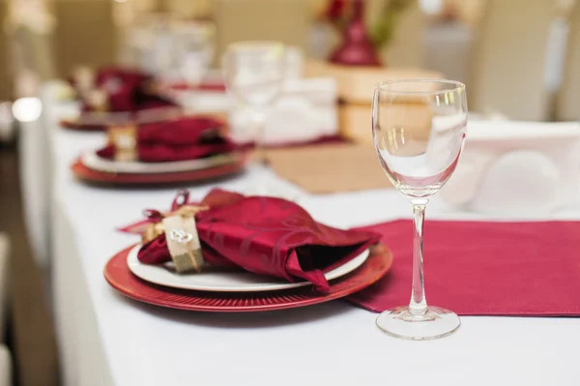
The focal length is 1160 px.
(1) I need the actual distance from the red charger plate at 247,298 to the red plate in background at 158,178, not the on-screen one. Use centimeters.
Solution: Roughly 61.2 cm.
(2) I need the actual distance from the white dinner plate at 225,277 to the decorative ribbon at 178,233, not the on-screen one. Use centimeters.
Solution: Roughly 6.8 cm.
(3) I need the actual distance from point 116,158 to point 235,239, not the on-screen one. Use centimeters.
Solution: Roughly 68.8 cm.
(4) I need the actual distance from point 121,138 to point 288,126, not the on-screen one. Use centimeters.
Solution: Roughly 43.6 cm.
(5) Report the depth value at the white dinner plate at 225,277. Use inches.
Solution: The depth is 47.9 in.
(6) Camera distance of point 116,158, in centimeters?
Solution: 183.9 cm from the camera.
